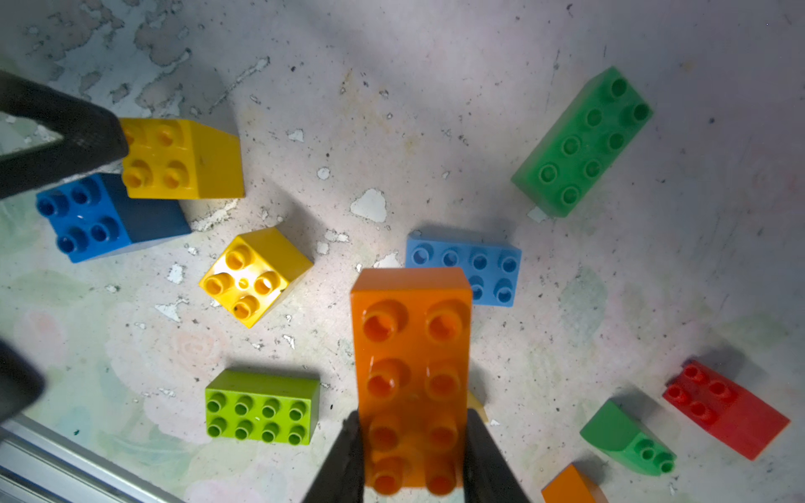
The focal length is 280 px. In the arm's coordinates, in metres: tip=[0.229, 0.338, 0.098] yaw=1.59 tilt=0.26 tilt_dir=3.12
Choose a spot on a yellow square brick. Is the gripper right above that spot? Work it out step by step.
Yellow square brick: at (255, 273)
Spot straight below the gripper: (408, 422)
Error right in the picture ≈ -0.072 m
Error up in the picture ≈ 0.035 m
Picture right, in the arm's axes = (cos(yaw), sin(yaw)) = (cos(1.59), sin(1.59)) = (-0.019, 1.000)
Picture up, in the arm's axes = (-sin(yaw), cos(yaw)) = (-1.000, -0.019)
Move = error right · picture right + error up · picture up = -0.072 · (-0.019, 1.000) + 0.035 · (-1.000, -0.019) = (-0.034, -0.073) m
Goal = tip + move = (0.229, 0.338) + (-0.034, -0.073) = (0.195, 0.265) m
Distance to move = √((-0.034)² + (-0.073)²) = 0.081 m
Lined up (within 0.02 m)? 0.081 ≥ 0.02, so no
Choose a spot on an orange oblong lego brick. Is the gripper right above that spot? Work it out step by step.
Orange oblong lego brick: at (412, 306)
Spot straight below the gripper: (408, 422)
Error right in the picture ≈ 0.001 m
Error up in the picture ≈ 0.043 m
Picture right, in the arm's axes = (cos(yaw), sin(yaw)) = (cos(1.59), sin(1.59)) = (-0.019, 1.000)
Picture up, in the arm's axes = (-sin(yaw), cos(yaw)) = (-1.000, -0.019)
Move = error right · picture right + error up · picture up = 0.001 · (-0.019, 1.000) + 0.043 · (-1.000, -0.019) = (-0.043, 0.000) m
Goal = tip + move = (0.229, 0.338) + (-0.043, 0.000) = (0.186, 0.338) m
Distance to move = √((-0.043)² + 0.000²) = 0.043 m
Lined up (within 0.02 m)? 0.043 ≥ 0.02, so no
